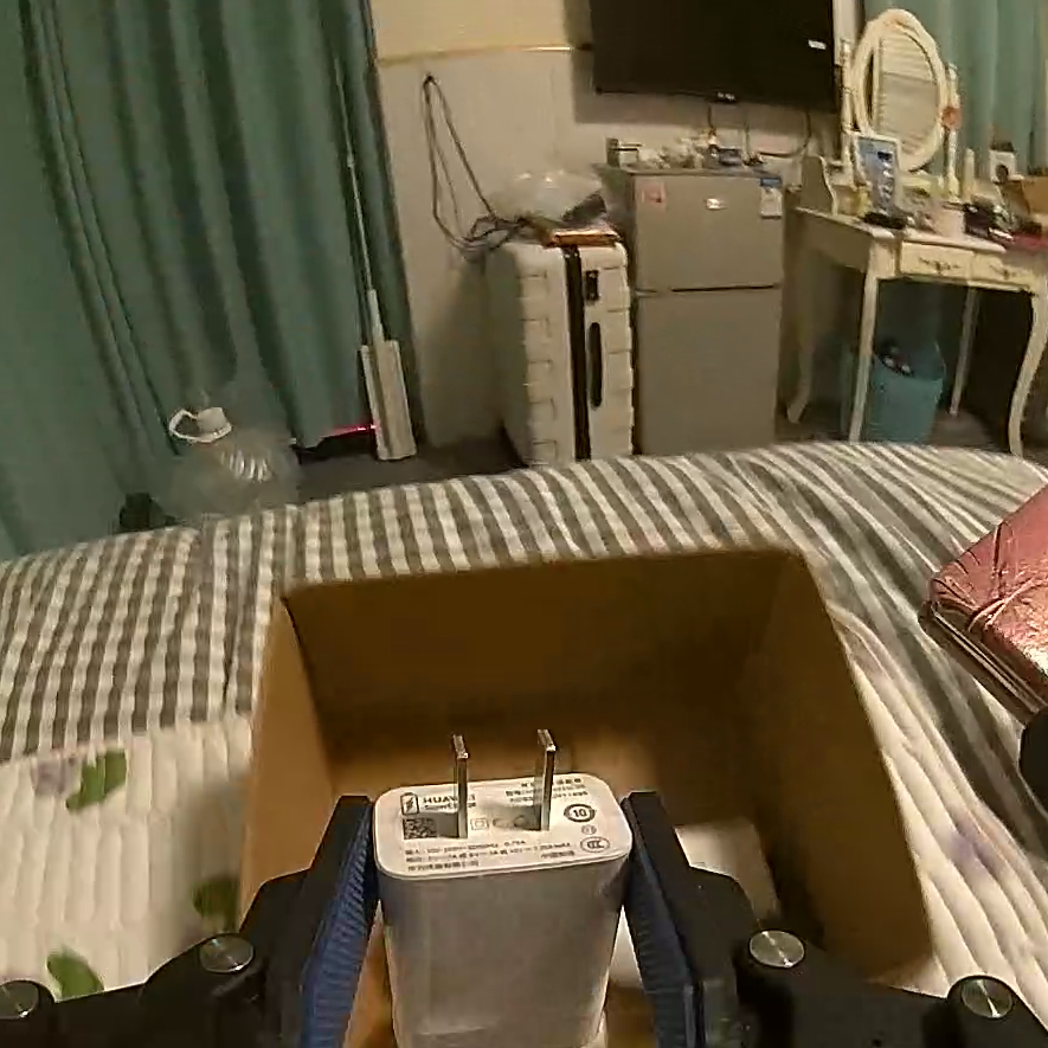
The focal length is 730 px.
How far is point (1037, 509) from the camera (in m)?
0.105
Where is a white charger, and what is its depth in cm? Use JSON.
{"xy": [502, 918], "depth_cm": 9.9}
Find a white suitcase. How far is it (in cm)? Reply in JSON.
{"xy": [561, 339], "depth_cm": 161.1}
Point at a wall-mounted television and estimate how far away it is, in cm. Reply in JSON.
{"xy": [713, 29], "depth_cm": 141.1}
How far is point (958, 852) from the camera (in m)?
0.286
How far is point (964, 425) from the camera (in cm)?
205.1
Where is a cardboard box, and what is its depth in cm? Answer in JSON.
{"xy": [865, 765], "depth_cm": 23.9}
